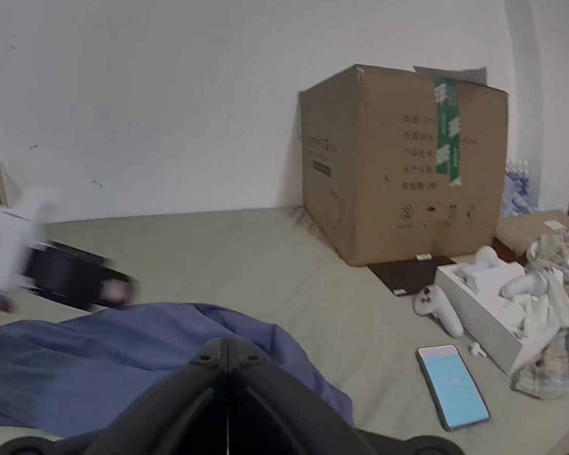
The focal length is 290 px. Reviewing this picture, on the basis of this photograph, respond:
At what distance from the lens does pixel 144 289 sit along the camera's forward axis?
605 mm

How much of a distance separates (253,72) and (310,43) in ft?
0.934

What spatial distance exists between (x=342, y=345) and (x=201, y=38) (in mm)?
1201

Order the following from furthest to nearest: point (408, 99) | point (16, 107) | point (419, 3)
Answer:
point (419, 3)
point (16, 107)
point (408, 99)

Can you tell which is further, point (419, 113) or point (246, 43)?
point (246, 43)

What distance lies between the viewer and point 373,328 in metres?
0.514

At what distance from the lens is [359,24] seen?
43.34 inches

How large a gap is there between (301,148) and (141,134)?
69.2 centimetres

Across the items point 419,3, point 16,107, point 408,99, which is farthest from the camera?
point 419,3

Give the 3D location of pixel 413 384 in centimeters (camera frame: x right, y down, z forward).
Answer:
(20.5, 23.3, 38.3)

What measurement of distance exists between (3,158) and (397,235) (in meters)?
1.733

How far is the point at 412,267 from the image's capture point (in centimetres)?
74.0

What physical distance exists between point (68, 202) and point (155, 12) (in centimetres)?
96.6

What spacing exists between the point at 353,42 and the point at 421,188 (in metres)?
0.820

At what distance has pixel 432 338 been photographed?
476 millimetres

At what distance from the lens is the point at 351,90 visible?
654 mm

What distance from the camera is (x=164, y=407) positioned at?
0.063m

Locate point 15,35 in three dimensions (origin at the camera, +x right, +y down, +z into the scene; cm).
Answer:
(-124.7, -96.0, 77.1)

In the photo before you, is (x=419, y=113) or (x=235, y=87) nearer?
(x=419, y=113)

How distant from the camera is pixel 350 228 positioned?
0.756 meters

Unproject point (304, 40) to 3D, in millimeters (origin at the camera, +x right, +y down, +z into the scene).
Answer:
(120, -793, 1091)

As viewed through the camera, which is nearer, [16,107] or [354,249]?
[354,249]

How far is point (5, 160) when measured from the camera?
3.156ft
